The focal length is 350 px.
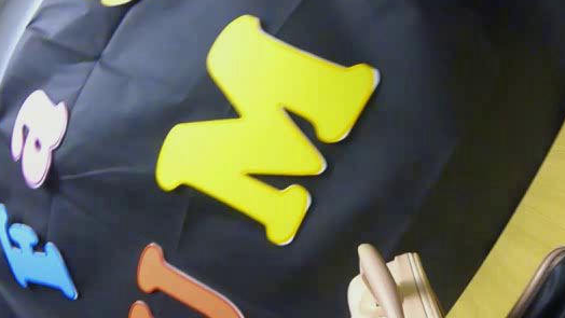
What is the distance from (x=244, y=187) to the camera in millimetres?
563

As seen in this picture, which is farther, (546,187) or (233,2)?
(233,2)

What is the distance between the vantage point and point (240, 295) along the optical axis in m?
0.587

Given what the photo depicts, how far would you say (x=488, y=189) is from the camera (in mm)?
492

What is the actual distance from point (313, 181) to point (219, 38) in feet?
1.067

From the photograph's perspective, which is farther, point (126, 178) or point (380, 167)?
point (126, 178)

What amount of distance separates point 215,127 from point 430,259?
17.29 inches

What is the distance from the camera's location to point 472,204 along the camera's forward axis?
0.497m

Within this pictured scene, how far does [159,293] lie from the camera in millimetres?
623

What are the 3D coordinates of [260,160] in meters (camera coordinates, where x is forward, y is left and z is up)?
(0.555, 0.036, -0.001)

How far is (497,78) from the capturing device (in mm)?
481

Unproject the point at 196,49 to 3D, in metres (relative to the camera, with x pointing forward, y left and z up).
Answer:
(0.575, 0.164, 0.218)

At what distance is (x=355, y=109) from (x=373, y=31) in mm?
150

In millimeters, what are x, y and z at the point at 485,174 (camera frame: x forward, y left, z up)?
(492, -328, -21)

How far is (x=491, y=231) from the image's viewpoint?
0.495m

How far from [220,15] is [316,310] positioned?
61.5cm

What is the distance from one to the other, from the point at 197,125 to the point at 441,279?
1.692ft

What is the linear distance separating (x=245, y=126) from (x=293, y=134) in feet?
0.267

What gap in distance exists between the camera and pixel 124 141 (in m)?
0.614

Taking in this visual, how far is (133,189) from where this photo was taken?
0.617 metres
